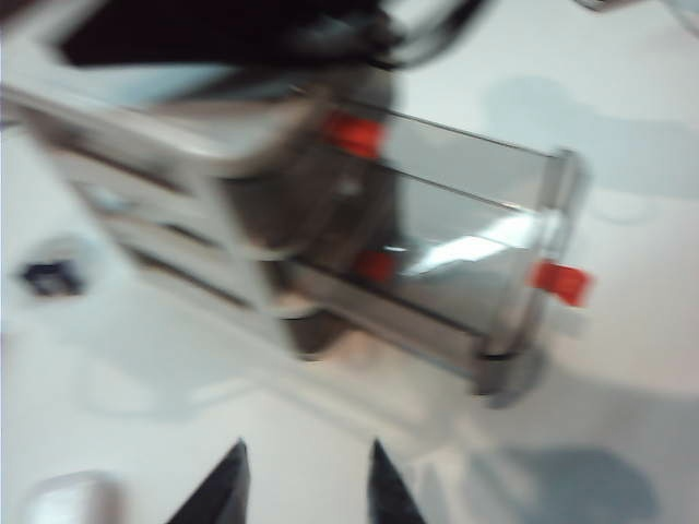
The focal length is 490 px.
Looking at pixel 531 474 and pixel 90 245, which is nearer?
pixel 531 474

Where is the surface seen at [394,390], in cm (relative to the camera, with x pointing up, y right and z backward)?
(-7.3, 2.1, -28.6)

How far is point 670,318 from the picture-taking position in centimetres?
29.5

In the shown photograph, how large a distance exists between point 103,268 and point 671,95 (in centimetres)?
47.8

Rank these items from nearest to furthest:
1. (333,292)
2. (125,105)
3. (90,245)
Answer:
(125,105) < (333,292) < (90,245)

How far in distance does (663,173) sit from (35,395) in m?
0.454

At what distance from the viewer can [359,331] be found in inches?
12.29

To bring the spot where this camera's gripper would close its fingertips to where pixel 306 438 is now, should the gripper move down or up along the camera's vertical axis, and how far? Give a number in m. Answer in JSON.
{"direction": "down", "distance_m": 0.059}

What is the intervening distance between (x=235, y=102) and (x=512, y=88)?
12.88 inches

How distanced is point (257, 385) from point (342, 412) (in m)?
0.055

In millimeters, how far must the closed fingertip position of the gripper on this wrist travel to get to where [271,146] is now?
126

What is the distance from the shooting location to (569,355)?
0.944 feet

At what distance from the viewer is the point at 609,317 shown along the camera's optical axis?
30.0cm

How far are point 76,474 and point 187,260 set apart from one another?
133 millimetres

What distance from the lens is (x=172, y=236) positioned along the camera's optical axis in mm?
273

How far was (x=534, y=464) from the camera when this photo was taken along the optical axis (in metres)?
0.254

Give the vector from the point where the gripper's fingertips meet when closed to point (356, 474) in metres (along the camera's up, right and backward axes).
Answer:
(-0.073, 0.008, -0.165)

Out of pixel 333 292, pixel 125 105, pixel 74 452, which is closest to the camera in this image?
pixel 125 105

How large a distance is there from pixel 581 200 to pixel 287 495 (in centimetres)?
27.7

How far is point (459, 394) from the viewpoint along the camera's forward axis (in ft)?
0.921

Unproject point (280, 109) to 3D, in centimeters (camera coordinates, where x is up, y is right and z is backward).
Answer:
(6.0, -3.1, -19.5)

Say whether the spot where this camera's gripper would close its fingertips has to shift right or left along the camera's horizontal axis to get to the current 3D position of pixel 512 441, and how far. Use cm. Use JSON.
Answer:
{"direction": "right", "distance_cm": 9.0}

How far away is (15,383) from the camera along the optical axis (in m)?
0.315

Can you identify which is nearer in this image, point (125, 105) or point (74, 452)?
point (125, 105)

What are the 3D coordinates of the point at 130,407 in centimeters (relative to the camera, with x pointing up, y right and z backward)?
(-8.6, -13.6, -29.7)

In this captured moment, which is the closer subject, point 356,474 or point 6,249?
point 356,474

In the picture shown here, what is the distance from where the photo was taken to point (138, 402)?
299mm
